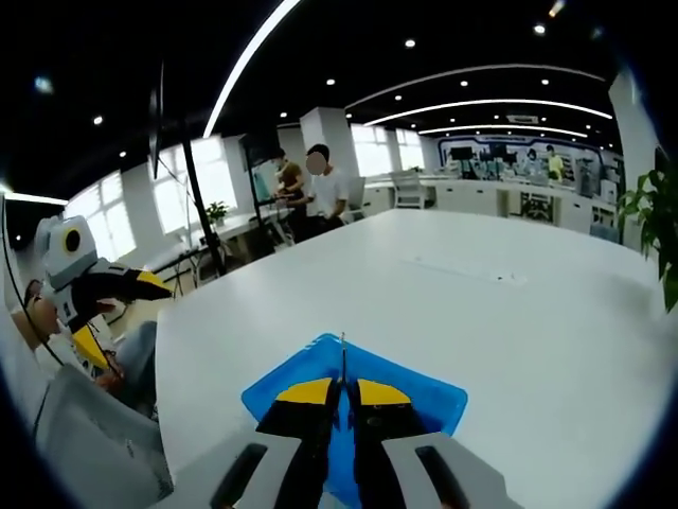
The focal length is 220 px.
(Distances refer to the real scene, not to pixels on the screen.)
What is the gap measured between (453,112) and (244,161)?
520.6 cm

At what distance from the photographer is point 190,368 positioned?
279mm

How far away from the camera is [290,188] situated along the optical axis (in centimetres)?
219.9

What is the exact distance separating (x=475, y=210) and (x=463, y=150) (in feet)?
9.627

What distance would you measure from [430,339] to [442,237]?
17.57 inches

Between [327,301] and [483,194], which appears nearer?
[327,301]

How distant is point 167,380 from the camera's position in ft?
0.825

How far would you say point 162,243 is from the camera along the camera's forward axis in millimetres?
3144

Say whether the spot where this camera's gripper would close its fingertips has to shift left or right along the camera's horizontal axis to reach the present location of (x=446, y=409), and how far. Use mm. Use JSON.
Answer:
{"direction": "right", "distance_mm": 84}

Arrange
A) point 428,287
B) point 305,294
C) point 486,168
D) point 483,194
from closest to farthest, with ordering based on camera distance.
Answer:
point 428,287 → point 305,294 → point 483,194 → point 486,168

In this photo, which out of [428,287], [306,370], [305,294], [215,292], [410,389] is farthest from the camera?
[215,292]

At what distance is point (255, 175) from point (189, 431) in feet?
6.368

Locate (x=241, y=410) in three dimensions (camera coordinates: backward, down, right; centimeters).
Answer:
(-20.9, 16.6, -12.0)

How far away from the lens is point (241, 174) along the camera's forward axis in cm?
384.9

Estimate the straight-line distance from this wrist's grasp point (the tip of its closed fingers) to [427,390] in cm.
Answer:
8.8

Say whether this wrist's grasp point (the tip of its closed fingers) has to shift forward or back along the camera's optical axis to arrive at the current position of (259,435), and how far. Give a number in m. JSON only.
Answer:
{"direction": "back", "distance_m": 0.074}

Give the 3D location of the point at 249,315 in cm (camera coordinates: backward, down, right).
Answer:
(-41.2, 8.8, -18.3)

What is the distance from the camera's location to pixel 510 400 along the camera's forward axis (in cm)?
15.4

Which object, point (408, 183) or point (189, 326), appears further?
point (408, 183)

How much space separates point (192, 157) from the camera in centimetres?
65.0

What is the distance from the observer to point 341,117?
11.811ft

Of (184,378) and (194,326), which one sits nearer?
(184,378)

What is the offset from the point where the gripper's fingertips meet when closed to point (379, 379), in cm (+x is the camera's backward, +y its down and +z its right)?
(-7.5, 4.4, 3.3)

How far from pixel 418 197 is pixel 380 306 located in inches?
105.23

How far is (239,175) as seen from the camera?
3835 millimetres

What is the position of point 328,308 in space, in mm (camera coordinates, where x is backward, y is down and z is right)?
(-394, 65, -23)

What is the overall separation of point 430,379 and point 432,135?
307.67 inches
